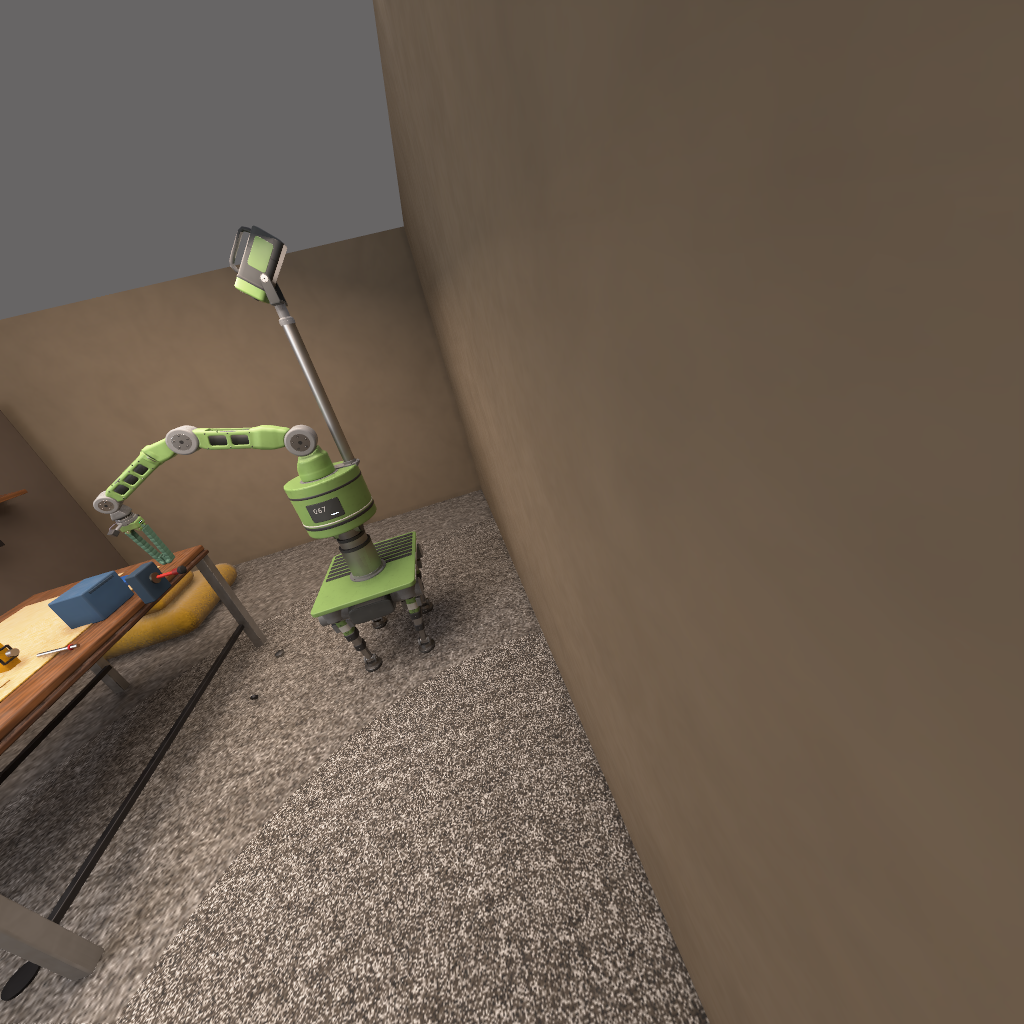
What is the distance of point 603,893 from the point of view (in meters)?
1.108

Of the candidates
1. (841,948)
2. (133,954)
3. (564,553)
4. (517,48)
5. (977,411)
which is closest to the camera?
(977,411)

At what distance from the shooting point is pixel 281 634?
2624 millimetres

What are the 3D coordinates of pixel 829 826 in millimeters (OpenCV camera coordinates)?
(215, 213, 257)

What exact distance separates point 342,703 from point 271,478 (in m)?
2.566

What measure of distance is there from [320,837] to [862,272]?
2017 millimetres

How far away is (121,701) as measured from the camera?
238.9 centimetres

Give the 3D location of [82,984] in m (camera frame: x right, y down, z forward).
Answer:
(-1.362, 1.499, 1.202)

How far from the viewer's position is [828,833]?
260 mm

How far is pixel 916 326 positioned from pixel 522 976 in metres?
1.566

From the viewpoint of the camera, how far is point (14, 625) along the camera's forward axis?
6.043 ft

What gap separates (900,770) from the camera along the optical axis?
191mm

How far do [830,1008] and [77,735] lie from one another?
137.50 inches

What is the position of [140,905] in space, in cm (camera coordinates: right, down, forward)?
(-133.3, 141.2, 136.0)

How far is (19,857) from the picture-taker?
5.343 feet

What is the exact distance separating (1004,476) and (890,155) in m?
0.111

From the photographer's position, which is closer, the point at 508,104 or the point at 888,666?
the point at 888,666

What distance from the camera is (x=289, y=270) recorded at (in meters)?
3.053

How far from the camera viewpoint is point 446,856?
1.276 m

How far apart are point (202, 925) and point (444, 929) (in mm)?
859

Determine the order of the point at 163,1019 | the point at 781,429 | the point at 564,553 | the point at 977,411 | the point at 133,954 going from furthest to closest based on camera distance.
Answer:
1. the point at 133,954
2. the point at 163,1019
3. the point at 564,553
4. the point at 781,429
5. the point at 977,411

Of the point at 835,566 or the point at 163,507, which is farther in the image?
the point at 163,507
